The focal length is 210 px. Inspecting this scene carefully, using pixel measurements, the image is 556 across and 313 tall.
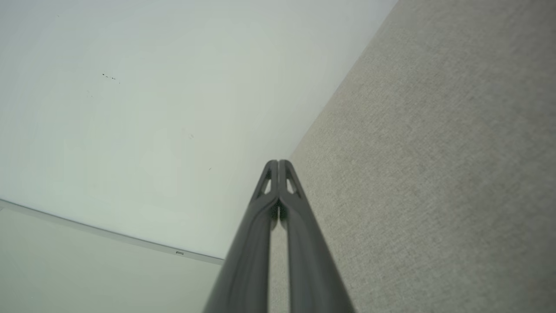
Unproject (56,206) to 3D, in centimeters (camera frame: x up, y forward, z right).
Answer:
(-24.3, 91.2, -99.5)

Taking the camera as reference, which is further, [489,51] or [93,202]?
[93,202]

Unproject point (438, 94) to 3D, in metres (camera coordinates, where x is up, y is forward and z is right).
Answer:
(0.050, 0.179, 0.140)

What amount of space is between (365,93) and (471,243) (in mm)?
213

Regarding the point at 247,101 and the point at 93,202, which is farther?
the point at 93,202

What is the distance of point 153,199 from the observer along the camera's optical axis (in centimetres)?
86.1

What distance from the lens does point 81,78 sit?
581 millimetres

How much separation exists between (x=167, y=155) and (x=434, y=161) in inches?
29.57

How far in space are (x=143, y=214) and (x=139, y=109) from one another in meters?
0.53

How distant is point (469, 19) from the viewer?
177 mm

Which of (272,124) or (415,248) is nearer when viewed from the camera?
(415,248)

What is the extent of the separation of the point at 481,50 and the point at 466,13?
5.4 cm

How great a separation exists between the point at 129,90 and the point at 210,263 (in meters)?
0.93

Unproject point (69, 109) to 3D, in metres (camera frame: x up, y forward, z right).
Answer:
(0.135, 0.640, -0.651)

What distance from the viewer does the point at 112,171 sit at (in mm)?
783

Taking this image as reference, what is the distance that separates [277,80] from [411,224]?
0.48 metres

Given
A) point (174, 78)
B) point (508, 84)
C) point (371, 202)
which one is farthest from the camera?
point (174, 78)

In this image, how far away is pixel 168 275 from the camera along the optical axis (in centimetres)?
102.2

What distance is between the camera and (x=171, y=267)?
41.14 inches

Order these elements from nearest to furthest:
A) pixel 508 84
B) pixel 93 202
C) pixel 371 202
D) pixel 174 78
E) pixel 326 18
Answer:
pixel 508 84
pixel 371 202
pixel 326 18
pixel 174 78
pixel 93 202

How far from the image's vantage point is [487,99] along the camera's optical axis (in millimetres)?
142

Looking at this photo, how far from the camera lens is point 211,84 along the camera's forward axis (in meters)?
0.58

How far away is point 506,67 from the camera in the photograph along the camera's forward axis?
0.14 metres
